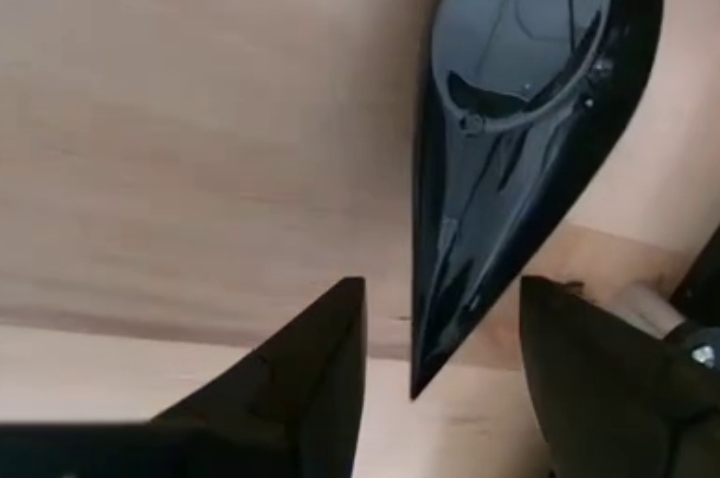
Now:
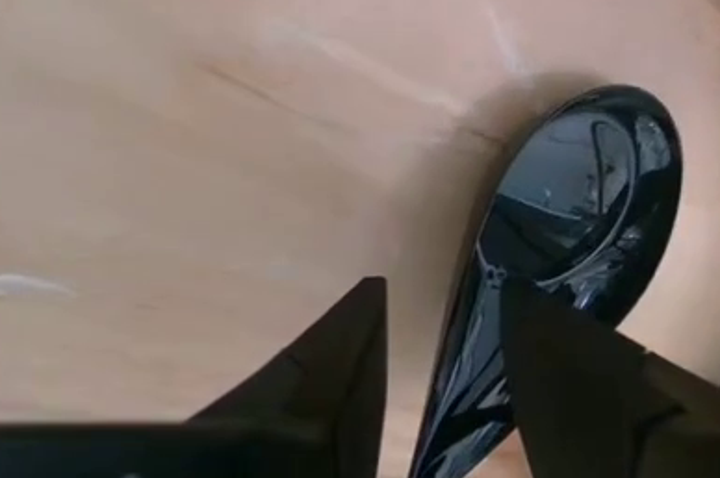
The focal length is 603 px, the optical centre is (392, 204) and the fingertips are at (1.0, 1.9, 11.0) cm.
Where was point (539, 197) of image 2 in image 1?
[495, 21]
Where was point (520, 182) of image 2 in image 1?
[469, 3]
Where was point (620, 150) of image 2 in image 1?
out of view
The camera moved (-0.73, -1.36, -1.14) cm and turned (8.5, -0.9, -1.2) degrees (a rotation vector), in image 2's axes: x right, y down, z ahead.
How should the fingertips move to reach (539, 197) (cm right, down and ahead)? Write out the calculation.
Match in image 1: (495, 21)
Lens distortion: small
Corrected for the turn = (495, 21) rotated by (-8.5, 0.9, 1.2) degrees = (504, 117)
Parallax in y = 117 - 197 = -80 px
Pixels from centre = 117 - 204 = -87 px
Depth = (focal length * move down - pixels from centre * move ahead) / parallax = (603 * (-1.36) - (-87) * (-1.14)) / (-80) = (-820.08 - 99.18) / (-80) = -919.26 / (-80) = 11.5 cm
Right of the camera = (x - centre x) * depth / focal length = (539 - 392) * 11.5 / 603 = 2.8 cm
Down from the camera = (y - centre y) * depth / focal length = (197 - 204) * 11.5 / 603 = -0.1 cm
Offset = (right, down, depth) - fingertips = (2.8, -0.1, 11.5) - (1.0, 1.9, 11.0) = (1.8, -2.0, 0.5) cm
Between the fingers? maybe
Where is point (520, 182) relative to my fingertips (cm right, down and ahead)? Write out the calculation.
Match in image 1: (469, 3)
Lens distortion: small
Corrected for the turn = (469, 3) rotated by (-8.5, 0.9, 1.2) degrees = (479, 100)
Parallax in y = 100 - 182 = -82 px
Pixels from centre = 100 - 204 = -104 px
Depth = (focal length * move down - pixels from centre * move ahead) / parallax = (603 * (-1.36) - (-104) * (-1.14)) / (-82) = (-820.08 - 118.56) / (-82) = -938.64 / (-82) = 11.4 cm
Right of the camera = (x - centre x) * depth / focal length = (520 - 392) * 11.4 / 603 = 2.4 cm
Down from the camera = (y - centre y) * depth / focal length = (182 - 204) * 11.4 / 603 = -0.4 cm
Offset = (right, down, depth) - fingertips = (2.4, -0.4, 11.4) - (1.0, 1.9, 11.0) = (1.4, -2.3, 0.4) cm
Between the fingers? no
